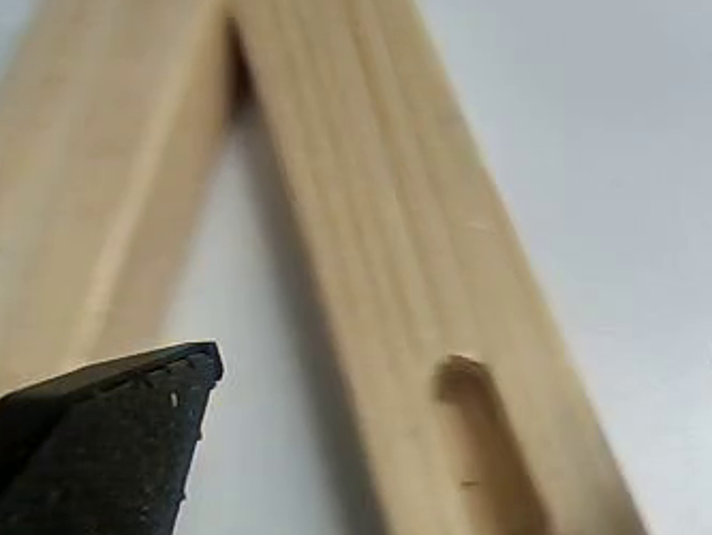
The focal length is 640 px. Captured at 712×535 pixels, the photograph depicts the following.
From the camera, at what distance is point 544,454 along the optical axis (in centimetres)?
9.5

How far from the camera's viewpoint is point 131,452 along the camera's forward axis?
0.079 metres

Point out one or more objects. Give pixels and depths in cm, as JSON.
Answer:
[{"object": "slotted leg", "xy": [385, 182], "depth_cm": 12.8}]

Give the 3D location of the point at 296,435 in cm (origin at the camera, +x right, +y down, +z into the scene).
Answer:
(-1.0, 3.0, 11.6)

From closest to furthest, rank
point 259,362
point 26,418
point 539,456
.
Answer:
point 26,418 → point 539,456 → point 259,362

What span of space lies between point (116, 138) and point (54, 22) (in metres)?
0.041

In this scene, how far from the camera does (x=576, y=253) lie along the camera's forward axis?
12.7cm

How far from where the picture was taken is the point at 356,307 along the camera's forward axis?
0.381 ft

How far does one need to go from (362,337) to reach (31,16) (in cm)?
12.0

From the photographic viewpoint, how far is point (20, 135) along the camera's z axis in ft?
0.481

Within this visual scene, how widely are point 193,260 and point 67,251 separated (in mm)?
22

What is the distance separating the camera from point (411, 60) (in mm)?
143

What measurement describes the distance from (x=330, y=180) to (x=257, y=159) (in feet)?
0.082

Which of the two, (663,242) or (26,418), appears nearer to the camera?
(26,418)

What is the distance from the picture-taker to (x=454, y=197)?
12.4cm

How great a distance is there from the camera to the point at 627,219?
0.422ft

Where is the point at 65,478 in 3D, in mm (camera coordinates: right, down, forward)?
(-28, 21, 67)

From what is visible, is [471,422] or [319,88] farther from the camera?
[319,88]
